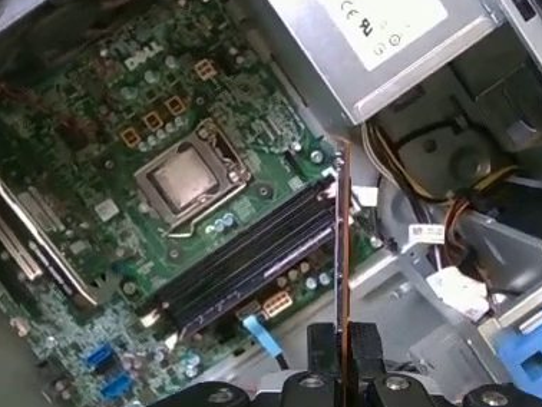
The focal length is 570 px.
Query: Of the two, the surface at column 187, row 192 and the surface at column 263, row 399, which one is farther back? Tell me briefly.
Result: The surface at column 187, row 192 is deeper.
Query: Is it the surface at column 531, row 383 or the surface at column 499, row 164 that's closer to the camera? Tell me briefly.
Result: The surface at column 531, row 383 is the nearer one.
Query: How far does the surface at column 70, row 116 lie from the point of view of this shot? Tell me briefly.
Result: Estimated at 0.384 meters.
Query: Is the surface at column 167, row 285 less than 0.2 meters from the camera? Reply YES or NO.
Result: NO.
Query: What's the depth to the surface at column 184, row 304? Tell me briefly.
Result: 0.393 meters or so.
